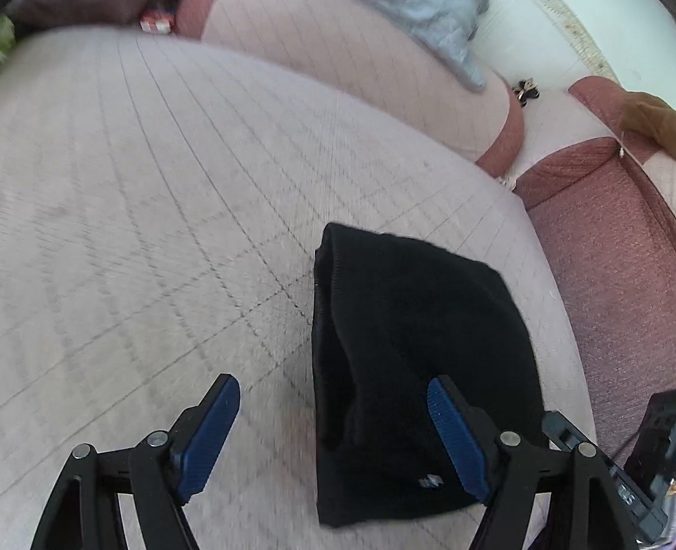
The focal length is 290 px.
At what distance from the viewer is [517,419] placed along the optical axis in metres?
0.144

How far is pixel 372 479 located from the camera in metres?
0.114

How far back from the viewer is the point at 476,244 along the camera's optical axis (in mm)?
341

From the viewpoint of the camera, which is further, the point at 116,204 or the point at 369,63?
the point at 369,63

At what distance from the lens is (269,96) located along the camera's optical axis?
301mm

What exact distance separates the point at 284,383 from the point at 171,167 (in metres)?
0.174

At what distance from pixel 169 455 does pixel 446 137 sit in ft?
2.097

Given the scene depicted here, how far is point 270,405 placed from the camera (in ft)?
0.452

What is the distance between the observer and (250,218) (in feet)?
0.646

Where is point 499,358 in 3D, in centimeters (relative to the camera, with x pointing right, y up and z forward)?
(10.5, -5.2, 16.4)

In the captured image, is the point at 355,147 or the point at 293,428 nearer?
the point at 293,428

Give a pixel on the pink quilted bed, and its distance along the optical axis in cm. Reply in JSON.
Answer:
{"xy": [121, 217], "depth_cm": 14.6}

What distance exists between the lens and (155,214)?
6.32 inches

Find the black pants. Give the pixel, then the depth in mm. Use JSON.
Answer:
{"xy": [412, 360], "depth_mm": 143}

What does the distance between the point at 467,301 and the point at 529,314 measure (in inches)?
9.51

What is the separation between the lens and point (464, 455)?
0.224 ft

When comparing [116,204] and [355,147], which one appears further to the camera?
[355,147]

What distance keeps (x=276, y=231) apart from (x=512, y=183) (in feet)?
2.151

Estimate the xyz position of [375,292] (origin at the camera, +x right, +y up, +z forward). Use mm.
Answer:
(20, -9, 152)
